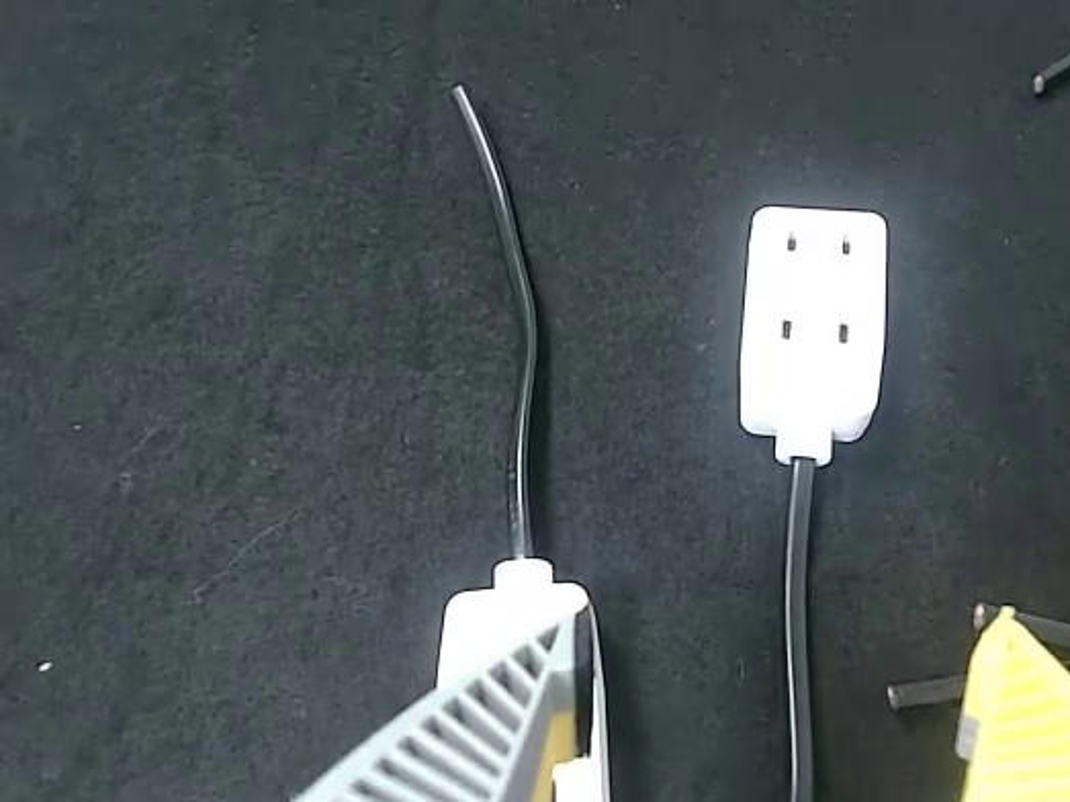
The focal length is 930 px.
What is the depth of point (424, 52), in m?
0.245
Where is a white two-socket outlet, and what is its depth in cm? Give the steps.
Location: (815, 260)
Edge pixels: (807, 454), (820, 209)
Size in the image = √((820 − 807)² + (454 − 209)²) = 245 px
Physical size ≈ 5.3 cm
Depth = focal length × physical size ÷ size in the image = 930 × 5.3 ÷ 245 = 20.1 cm
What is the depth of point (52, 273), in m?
0.222
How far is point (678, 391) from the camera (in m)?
0.208
